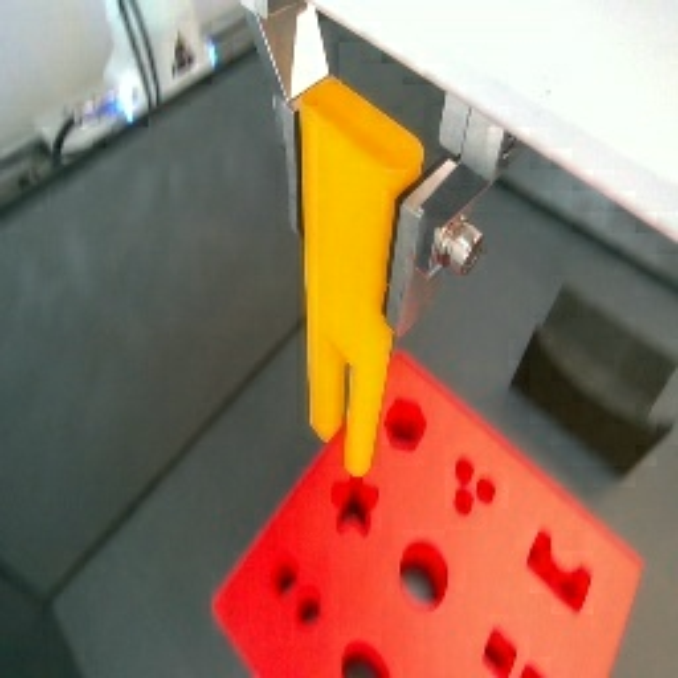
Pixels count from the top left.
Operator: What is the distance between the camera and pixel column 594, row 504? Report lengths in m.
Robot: Somewhere near 0.381 meters.
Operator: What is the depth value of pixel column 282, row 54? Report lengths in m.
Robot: I'd say 0.118 meters.
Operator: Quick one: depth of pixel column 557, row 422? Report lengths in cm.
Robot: About 41.6 centimeters.
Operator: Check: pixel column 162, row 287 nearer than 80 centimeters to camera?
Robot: yes
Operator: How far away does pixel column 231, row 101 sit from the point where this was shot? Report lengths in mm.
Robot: Its depth is about 428 millimeters.
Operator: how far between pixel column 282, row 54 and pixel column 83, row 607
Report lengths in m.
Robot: Best guess: 0.383 meters.
